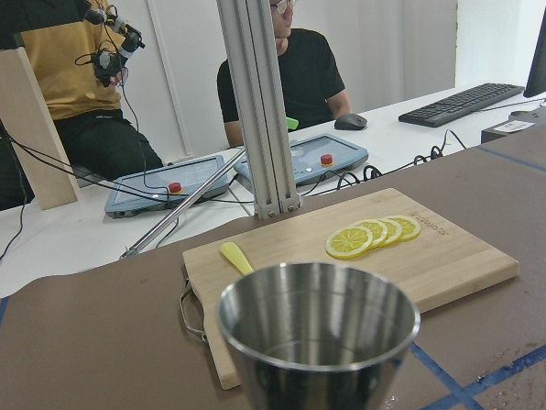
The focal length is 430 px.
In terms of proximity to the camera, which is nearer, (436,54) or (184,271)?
(184,271)

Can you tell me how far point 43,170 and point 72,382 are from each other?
826mm

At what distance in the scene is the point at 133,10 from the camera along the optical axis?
2.18 m

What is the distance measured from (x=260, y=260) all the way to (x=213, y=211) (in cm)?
45.0

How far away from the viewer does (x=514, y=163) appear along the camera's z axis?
0.70 m

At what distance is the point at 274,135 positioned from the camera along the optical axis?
1.976ft

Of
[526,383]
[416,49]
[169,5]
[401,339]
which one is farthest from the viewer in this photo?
[416,49]

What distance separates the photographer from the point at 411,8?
233.9 centimetres

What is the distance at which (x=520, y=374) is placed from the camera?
0.34m

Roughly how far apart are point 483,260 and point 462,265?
0.080 feet

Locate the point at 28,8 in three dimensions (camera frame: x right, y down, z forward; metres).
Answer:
(-0.549, -0.441, 0.957)

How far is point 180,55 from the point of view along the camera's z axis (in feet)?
7.70

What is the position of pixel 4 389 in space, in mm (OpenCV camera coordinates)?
(-268, 184, 422)

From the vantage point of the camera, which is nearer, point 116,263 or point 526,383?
point 526,383

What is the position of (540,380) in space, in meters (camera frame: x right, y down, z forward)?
(0.214, 0.140, 0.337)

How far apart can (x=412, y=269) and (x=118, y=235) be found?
26.23 inches

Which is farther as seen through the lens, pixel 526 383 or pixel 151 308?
pixel 151 308

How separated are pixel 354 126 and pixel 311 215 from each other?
2.539 ft

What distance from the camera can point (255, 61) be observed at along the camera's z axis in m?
0.56

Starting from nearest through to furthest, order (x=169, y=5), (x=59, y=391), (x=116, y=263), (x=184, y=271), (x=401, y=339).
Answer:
(x=401, y=339) → (x=59, y=391) → (x=184, y=271) → (x=116, y=263) → (x=169, y=5)

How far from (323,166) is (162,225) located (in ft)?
1.29

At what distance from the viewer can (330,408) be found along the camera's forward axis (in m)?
0.17

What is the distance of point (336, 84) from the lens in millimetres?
1630
